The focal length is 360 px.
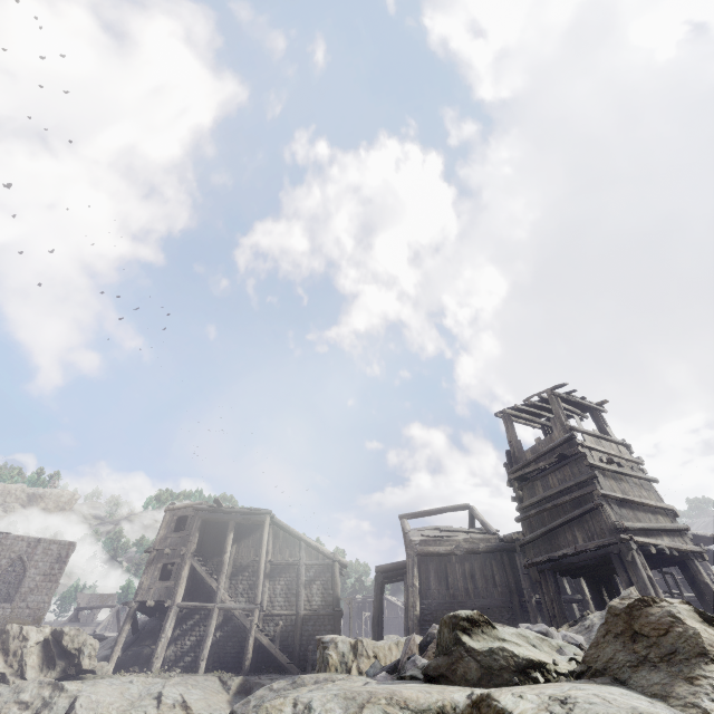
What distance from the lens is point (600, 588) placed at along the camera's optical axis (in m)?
13.2

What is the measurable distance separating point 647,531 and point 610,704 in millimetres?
12206

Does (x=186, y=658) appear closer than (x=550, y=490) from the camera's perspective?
No

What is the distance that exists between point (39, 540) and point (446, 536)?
30936mm

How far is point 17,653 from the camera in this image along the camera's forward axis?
15.4 m

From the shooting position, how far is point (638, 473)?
1275 cm

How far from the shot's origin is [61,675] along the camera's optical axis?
15602 mm

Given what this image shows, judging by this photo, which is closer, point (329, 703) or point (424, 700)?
point (424, 700)

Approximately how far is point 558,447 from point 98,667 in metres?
23.9

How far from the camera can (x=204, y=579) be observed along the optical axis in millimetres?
23688

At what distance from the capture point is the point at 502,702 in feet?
7.20

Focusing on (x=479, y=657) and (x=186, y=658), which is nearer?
(x=479, y=657)

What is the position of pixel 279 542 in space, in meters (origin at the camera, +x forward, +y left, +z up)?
(25.80, 5.60, -13.42)

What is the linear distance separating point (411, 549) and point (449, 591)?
2.64m

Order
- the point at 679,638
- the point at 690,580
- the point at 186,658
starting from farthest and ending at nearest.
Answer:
the point at 186,658
the point at 690,580
the point at 679,638

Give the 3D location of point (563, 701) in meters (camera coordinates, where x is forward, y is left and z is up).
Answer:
(2.11, -1.22, -2.03)

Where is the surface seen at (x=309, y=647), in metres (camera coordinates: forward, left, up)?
(20.41, 2.71, -16.61)

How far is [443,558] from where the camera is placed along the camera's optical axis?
63.3 feet

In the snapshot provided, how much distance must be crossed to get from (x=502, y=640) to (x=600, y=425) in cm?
1339

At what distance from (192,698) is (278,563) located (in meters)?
9.20

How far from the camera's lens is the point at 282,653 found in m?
21.7

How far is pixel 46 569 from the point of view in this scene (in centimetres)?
2708

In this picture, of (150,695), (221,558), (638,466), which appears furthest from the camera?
(221,558)
